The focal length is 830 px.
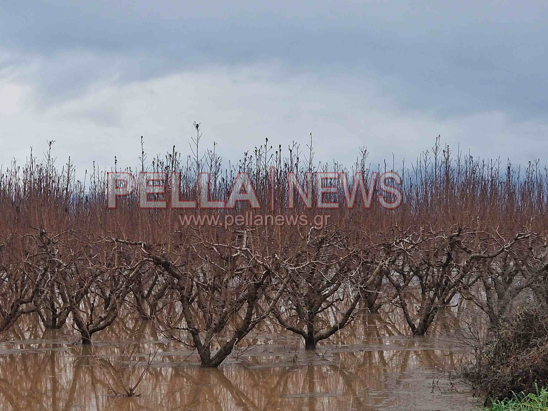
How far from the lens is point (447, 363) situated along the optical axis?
566 inches

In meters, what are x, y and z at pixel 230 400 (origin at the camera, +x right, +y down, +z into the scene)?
(-0.62, 2.76, 11.70)

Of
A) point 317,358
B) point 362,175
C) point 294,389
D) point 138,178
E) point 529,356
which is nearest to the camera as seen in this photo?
point 529,356

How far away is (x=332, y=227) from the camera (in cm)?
2112

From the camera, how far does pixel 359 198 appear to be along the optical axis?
26229 mm

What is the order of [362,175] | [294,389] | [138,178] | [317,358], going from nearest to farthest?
[294,389]
[317,358]
[138,178]
[362,175]

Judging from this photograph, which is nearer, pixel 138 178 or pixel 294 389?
pixel 294 389

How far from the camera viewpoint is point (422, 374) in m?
13.3

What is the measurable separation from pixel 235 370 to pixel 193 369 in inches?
28.1

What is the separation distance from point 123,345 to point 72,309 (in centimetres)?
125

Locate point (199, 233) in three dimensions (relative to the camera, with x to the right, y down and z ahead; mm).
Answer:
(-1493, 552, 16565)

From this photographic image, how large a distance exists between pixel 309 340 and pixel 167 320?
109 inches

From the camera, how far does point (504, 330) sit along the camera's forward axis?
427 inches

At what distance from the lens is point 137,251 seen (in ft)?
55.8

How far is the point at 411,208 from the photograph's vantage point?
29.7 meters

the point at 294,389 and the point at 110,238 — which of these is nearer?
the point at 294,389

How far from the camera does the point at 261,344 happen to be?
1657 cm

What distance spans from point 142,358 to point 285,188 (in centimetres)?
948

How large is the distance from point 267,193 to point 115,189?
6.27 m

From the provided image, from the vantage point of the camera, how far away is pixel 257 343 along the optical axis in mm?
16571

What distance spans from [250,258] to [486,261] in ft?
21.1

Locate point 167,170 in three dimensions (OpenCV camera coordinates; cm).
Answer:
(-290, -95, 2261)

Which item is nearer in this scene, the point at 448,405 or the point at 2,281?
the point at 448,405
